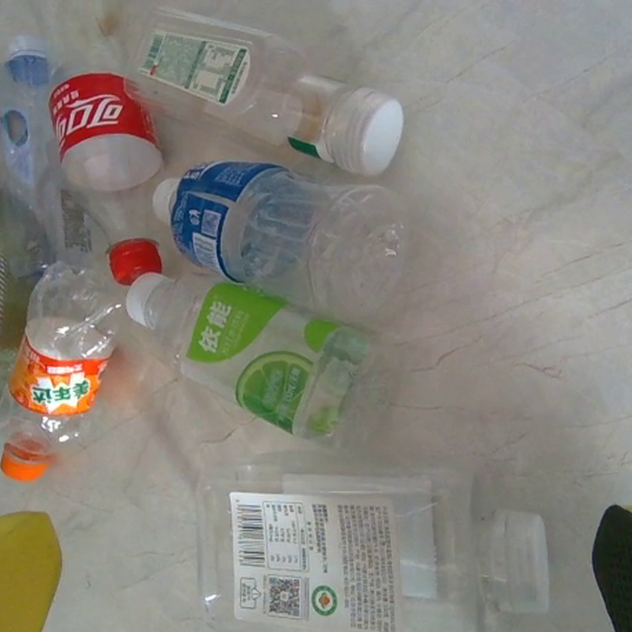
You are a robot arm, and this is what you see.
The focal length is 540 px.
Input: If I want to set a napkin beside the orange label near (53, 387) on the side facing the white label near (316, 562), which side of the orange label near (53, 387) is that in the image, right or left?
Output: right
Input: If this photo were flipped top-to-bottom, would the larger bottle near (196, 65) be to the left or right of the white label near (316, 562)?
Output: left
Input: With scissors working up from the picture's bottom, which of the larger bottle near (196, 65) or the orange label near (53, 387) do they reach first?
Output: the orange label
Input: In top-left-origin pixel coordinates, would checking whether the y of the white label near (316, 562) is below the y of the larger bottle near (196, 65) numerically return true?
Output: no
